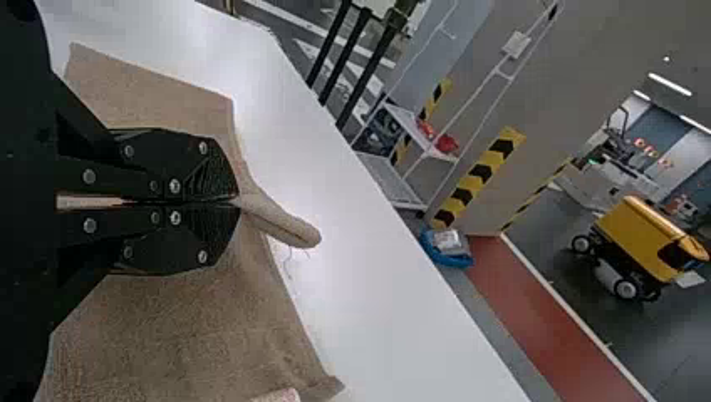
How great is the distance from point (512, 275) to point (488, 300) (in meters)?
0.517

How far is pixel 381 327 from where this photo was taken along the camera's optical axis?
13.82 inches

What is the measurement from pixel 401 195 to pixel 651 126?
8.341 metres

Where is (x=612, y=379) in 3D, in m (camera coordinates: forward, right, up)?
(2.166, 1.513, -1.083)

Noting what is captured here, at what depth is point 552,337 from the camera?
2.196 metres

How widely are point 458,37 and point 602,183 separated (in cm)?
450.9

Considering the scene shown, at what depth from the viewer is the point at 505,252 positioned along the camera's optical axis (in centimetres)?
284.1

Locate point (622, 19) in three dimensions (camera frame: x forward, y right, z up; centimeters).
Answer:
(176.9, 128.5, 88.5)

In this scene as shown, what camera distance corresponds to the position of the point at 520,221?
357.0 cm

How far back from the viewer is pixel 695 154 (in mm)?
7454

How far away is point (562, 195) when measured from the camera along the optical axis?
559.1 centimetres

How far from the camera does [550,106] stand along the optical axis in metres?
1.996

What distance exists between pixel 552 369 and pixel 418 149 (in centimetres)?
155.1

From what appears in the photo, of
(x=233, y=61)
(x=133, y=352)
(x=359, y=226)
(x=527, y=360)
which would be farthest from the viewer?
(x=527, y=360)

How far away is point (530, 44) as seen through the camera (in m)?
2.014

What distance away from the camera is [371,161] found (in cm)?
258.1

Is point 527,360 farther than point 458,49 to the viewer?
No

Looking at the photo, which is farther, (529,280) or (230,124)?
(529,280)

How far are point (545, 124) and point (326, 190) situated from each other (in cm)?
199.3

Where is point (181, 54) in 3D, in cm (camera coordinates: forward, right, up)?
(60.1, -29.7, 24.1)

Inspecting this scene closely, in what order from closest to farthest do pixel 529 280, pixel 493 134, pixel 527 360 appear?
pixel 527 360, pixel 493 134, pixel 529 280

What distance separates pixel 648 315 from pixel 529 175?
2157 millimetres

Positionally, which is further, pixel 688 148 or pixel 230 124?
pixel 688 148
